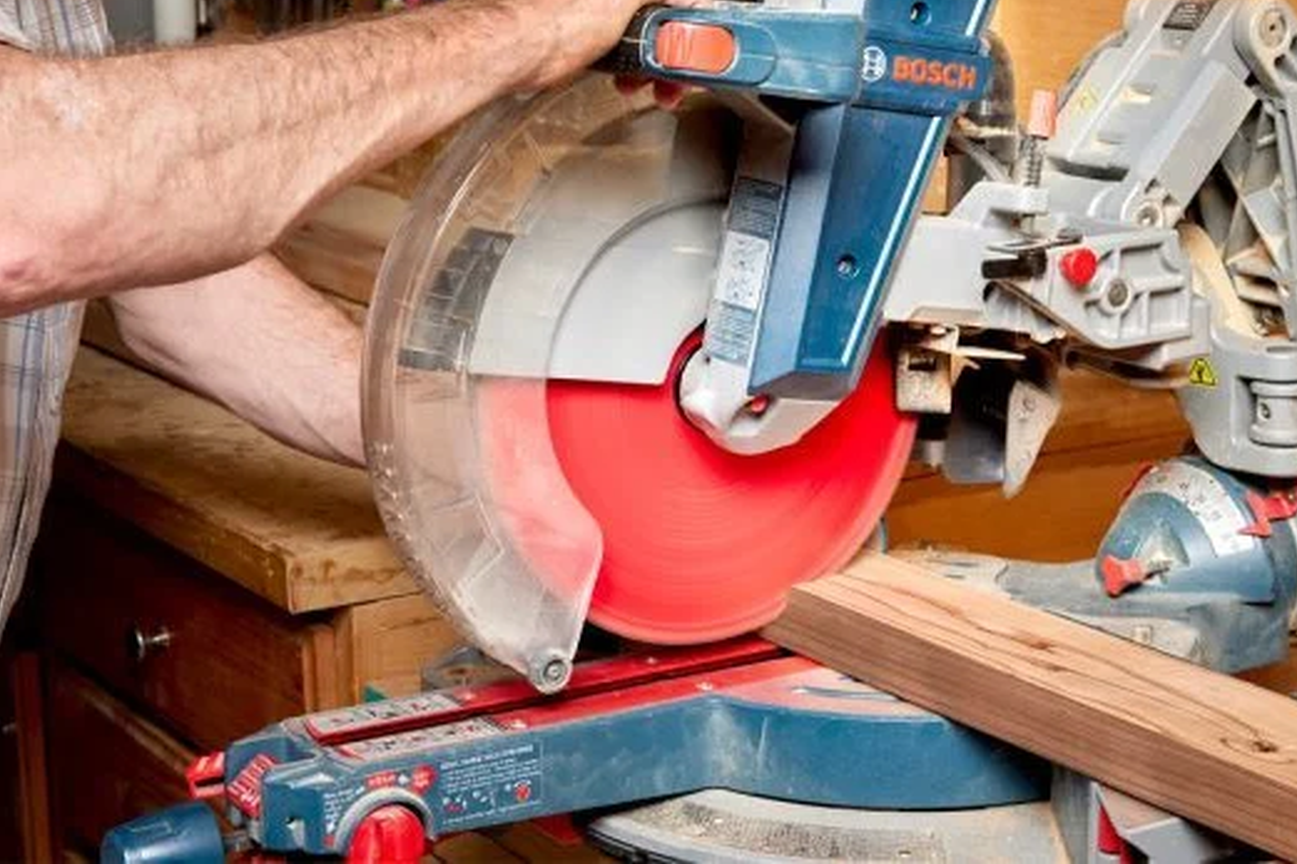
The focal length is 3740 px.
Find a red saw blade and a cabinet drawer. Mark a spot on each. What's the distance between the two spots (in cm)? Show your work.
Red saw blade: at (713, 499), depth: about 228.1 cm
Cabinet drawer: at (170, 631), depth: about 287.0 cm
Gap across the image: about 42.7 cm
Depth gap = 287.0 - 228.1 = 58.9 cm
Straight-line distance = sqrt(gap across the image^2 + depth gap^2) = sqrt(42.7^2 + 58.9^2) = 72.7 cm
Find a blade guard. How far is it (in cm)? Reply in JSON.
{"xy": [439, 392], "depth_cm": 220.9}
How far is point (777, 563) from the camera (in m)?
2.32
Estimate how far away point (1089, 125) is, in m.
2.31
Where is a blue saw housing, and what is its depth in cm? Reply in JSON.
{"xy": [832, 48], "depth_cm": 209.9}
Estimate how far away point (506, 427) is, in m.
2.21
